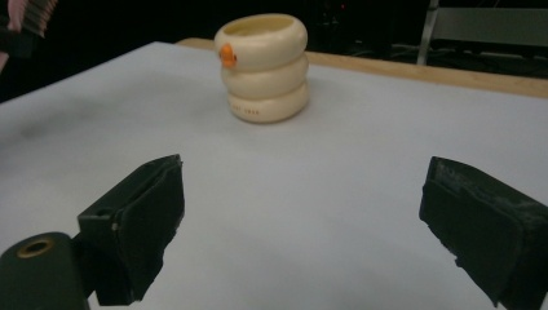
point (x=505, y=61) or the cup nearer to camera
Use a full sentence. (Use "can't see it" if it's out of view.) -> Comparing how far point (x=505, y=61) and the cup are from the camera, the nearer is the cup.
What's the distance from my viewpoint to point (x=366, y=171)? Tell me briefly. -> The distance between the lens and point (x=366, y=171) is 25.0 cm.
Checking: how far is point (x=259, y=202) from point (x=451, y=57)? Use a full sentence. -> The vector from point (x=259, y=202) to point (x=451, y=57) has a length of 200.6 cm.
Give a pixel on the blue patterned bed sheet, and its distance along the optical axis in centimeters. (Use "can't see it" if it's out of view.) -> can't see it
